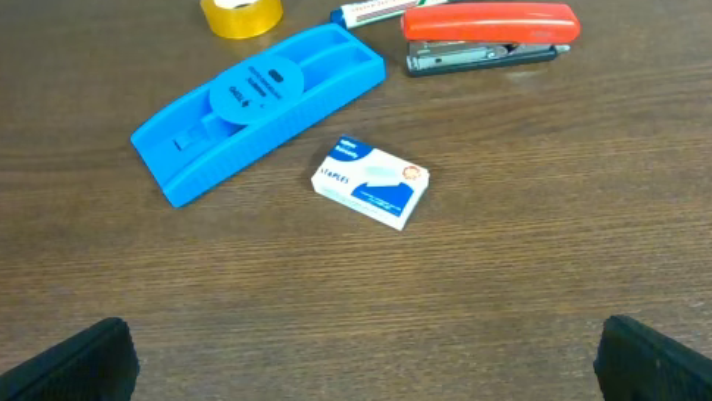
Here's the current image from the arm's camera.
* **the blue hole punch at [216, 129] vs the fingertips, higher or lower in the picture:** Higher.
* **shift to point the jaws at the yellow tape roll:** Left by 8.8cm and up by 3.1cm.
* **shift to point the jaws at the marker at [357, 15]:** Left by 1.0cm and up by 2.6cm.
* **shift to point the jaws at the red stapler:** Right by 5.5cm and up by 2.2cm.
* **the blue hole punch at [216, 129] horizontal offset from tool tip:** Left by 8.3cm.
